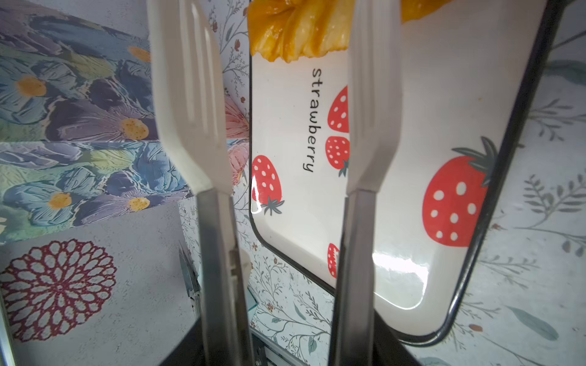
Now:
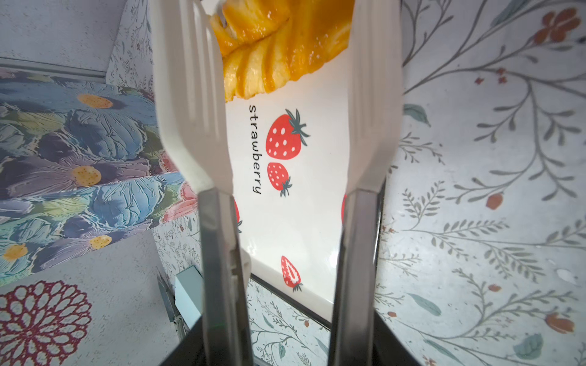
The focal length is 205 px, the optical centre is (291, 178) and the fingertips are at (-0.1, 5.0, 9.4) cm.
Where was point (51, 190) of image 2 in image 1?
[100, 138]
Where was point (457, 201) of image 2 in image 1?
out of view
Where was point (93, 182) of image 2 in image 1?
[141, 137]
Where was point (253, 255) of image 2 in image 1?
[293, 240]
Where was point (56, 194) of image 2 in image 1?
[104, 143]
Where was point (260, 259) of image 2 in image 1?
[302, 245]
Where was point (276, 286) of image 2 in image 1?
[319, 276]
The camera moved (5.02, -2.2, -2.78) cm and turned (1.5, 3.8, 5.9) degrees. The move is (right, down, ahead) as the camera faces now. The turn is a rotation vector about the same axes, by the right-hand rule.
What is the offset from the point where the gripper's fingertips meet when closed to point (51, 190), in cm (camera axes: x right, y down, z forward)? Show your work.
Match in image 1: (100, 138)
Lens distortion: small, but non-square pixels can throw off triangulation
Depth ~ 20.6 cm
Right of the camera = (x - centre x) * depth / focal length = (51 - 291) * 20.6 / 205 = -24.1 cm
Down from the camera = (y - centre y) * depth / focal length = (190 - 178) * 20.6 / 205 = 1.2 cm
Offset = (right, down, depth) - fingertips = (-24.1, 1.2, 20.6) - (-0.1, 5.0, 9.4) = (-24.0, -3.8, 11.2) cm
Between the fingers? no
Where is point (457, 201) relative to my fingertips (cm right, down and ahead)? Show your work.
Match in image 1: out of view, so can't triangulate
Depth ~ 15.0 cm
Right of the camera = (x - centre x) * depth / focal length = (457 - 291) * 15.0 / 205 = 12.1 cm
Down from the camera = (y - centre y) * depth / focal length = (201 - 178) * 15.0 / 205 = 1.7 cm
Offset = (right, down, depth) - fingertips = (12.1, 1.7, 15.0) - (-0.1, 5.0, 9.4) = (12.2, -3.3, 5.6) cm
Between the fingers? no
